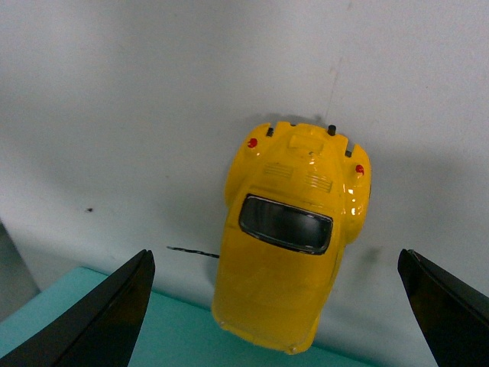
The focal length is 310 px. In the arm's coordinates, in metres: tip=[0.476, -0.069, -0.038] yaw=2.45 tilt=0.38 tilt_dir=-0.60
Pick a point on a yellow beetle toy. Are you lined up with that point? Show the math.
Yellow beetle toy: at (289, 253)
Where the gripper would land: (270, 252)
Offset right in the image ≈ 0.008 m
Offset up in the image ≈ 0.011 m
Image right, in the arm's axes = (cos(yaw), sin(yaw)) = (cos(2.45), sin(2.45)) = (-0.770, 0.638)
Image up, in the arm's axes = (-sin(yaw), cos(yaw)) = (-0.638, -0.770)
Move = offset right × image right + offset up × image up = 0.008 × (-0.770, 0.638) + 0.011 × (-0.638, -0.770) = (-0.013, -0.003) m
Target = tip + move = (0.476, -0.069) + (-0.013, -0.003) = (0.463, -0.072) m
Length of the move = √((-0.013)² + (-0.003)²) = 0.013 m
Lined up (within 0.02 m)? 0.013 < 0.02, so yes
